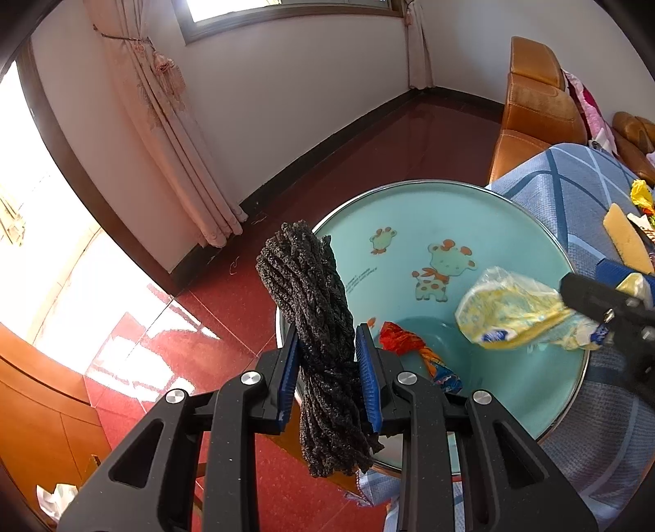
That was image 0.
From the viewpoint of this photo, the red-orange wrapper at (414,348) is 0.315 m away.
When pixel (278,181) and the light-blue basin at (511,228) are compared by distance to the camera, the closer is the light-blue basin at (511,228).
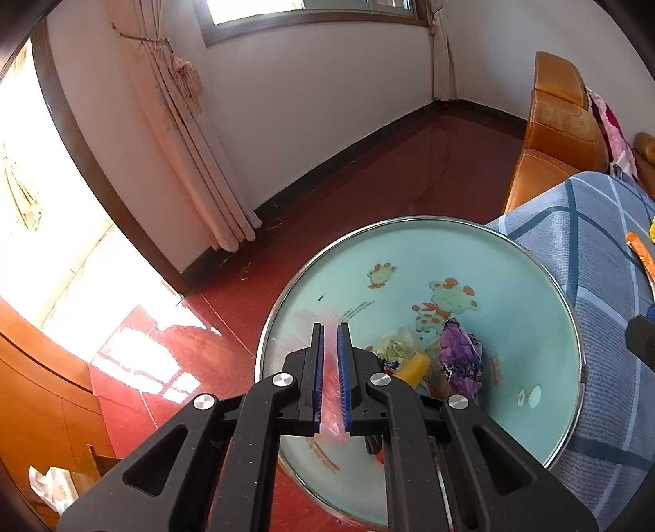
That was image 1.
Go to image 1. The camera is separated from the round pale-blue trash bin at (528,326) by 0.155 m.
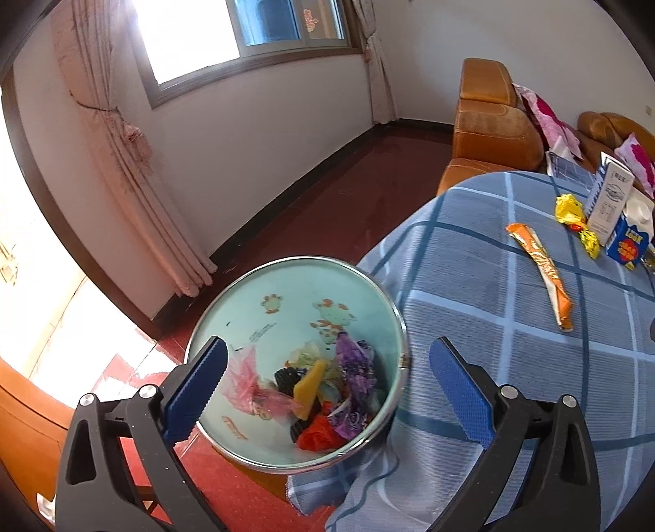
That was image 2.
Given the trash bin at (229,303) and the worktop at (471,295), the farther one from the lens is the trash bin.
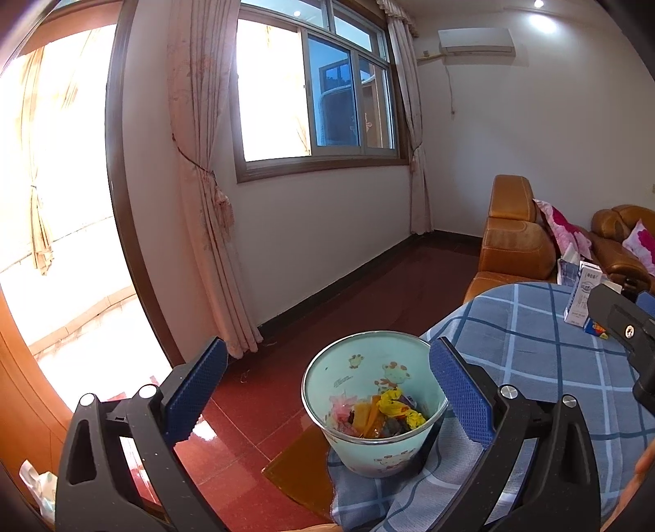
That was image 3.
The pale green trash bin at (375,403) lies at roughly 0.430 m from the camera.
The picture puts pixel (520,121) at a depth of 1.619 m.
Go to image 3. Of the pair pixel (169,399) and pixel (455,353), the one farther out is pixel (455,353).
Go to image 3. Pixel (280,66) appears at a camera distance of 1.100 m.
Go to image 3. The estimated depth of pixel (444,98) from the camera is 2.027 m.
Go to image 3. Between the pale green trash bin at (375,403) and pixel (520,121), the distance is 2.766 m.
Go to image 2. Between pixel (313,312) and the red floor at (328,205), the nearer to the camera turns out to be pixel (313,312).
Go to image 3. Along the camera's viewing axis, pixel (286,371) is 1.146 m out.
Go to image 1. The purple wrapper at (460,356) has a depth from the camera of 0.234 m.
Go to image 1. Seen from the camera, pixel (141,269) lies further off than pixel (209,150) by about 0.472 m.
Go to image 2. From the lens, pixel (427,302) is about 0.208 m away.
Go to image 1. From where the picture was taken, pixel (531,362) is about 0.147 m away.
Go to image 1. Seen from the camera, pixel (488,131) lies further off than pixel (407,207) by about 0.464 m.
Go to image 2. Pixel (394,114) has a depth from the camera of 2.091 m.
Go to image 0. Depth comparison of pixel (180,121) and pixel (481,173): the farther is pixel (481,173).
